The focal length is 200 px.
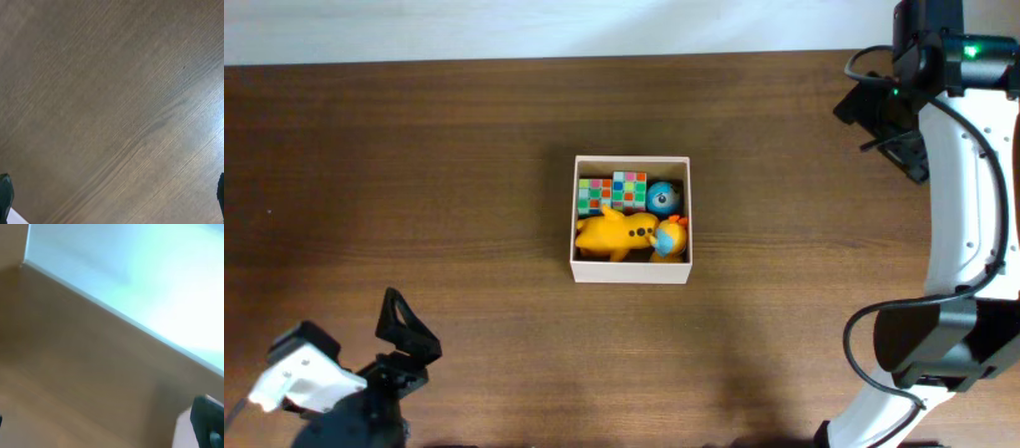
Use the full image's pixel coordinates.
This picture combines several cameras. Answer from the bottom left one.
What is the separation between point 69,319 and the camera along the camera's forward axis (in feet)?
2.043

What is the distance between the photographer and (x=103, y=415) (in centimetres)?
43.9

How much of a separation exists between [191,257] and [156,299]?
6.24 inches

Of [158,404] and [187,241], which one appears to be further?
[187,241]

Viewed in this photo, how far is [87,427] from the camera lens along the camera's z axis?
406 millimetres

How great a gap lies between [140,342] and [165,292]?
180 millimetres

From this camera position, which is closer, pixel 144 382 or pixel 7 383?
pixel 7 383

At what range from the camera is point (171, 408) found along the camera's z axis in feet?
1.732

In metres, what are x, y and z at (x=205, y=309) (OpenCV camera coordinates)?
(0.288, -0.083, 0.643)

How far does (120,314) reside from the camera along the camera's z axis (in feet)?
2.451

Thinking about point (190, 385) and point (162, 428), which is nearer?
point (162, 428)

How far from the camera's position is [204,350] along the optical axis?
2.335 ft

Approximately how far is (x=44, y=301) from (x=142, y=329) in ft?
1.141

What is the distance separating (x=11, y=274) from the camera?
67.3 cm

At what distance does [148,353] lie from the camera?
25.69 inches

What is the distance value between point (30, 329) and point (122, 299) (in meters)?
0.341

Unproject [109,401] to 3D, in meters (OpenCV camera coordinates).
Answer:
(-0.007, 0.152, 0.469)

